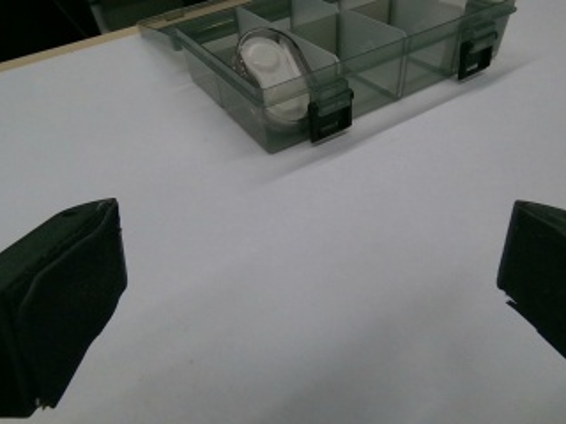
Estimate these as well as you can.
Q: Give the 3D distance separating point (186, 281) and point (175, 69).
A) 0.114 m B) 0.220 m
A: B)
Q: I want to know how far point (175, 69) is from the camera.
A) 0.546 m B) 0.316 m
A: B)
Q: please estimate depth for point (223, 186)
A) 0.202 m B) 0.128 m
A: A)
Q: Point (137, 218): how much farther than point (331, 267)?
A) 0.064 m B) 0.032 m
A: B)
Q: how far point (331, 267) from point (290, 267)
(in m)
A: 0.017 m
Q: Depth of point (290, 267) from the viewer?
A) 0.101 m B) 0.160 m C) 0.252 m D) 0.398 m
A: B)
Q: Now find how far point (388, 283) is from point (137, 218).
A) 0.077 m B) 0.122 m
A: B)
